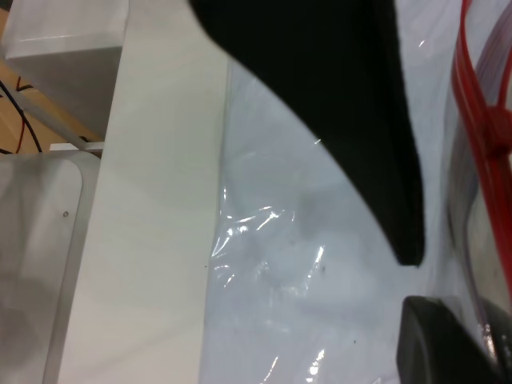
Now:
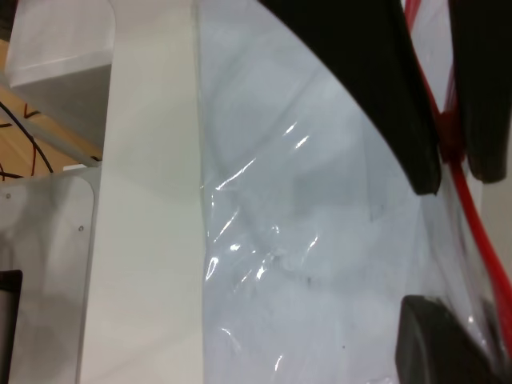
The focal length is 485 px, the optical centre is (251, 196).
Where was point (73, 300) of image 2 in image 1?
[50, 287]
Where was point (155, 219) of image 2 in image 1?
[153, 224]
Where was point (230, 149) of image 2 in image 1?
[240, 159]
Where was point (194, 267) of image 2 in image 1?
[191, 281]
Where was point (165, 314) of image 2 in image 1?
[154, 326]
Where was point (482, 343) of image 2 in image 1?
on the gripper
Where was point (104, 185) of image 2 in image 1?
[101, 181]
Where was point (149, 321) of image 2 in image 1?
[137, 332]
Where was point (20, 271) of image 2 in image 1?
out of view
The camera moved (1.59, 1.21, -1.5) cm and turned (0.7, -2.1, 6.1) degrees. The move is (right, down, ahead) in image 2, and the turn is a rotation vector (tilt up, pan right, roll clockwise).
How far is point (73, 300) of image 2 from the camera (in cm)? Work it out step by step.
Match in image 1: (50, 287)
Lens distortion: small
Without the rotation = (50, 287) rotated by (-0.7, 2.1, -6.1) degrees = (81, 312)
Disparity in y = 312 - 300 = 12 px
Pixels from centre = 312 - 196 = 116 px
Depth = (focal length · move down - pixels from centre · move ahead) / disparity = (485 · 1.21 - 116 · (-1.5)) / 12 = (586.85 - (-174)) / 12 = 760.85 / 12 = 63.4 cm
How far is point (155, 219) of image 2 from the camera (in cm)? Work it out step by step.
Match in image 1: (153, 224)
Lens distortion: small
Without the rotation = (153, 224) rotated by (-0.7, 2.1, -6.1) degrees = (175, 239)
Disparity in x = 175 - 155 = 20 px
Pixels from centre = 175 - 251 = -76 px
Depth = (focal length · move right - pixels from centre · move ahead) / disparity = (485 · 1.59 - (-76) · (-1.5)) / 20 = (771.15 - 114) / 20 = 657.15 / 20 = 32.9 cm
